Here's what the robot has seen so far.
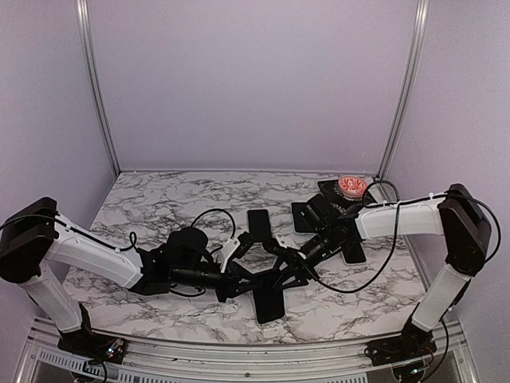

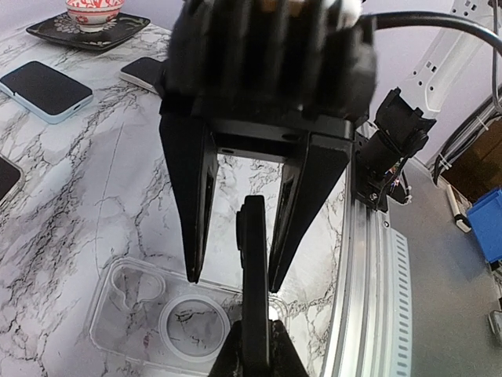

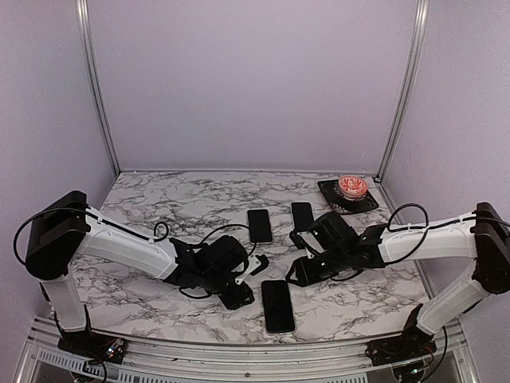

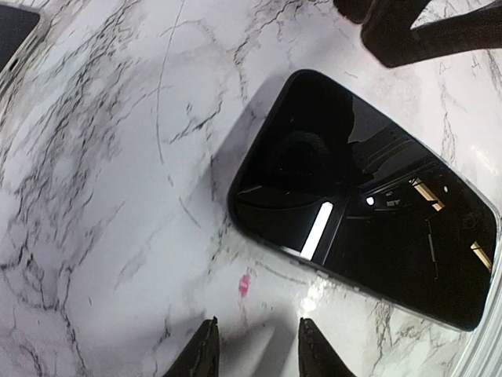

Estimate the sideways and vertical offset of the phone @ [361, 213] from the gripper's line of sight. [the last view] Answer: 0.03 m right / 0.05 m up
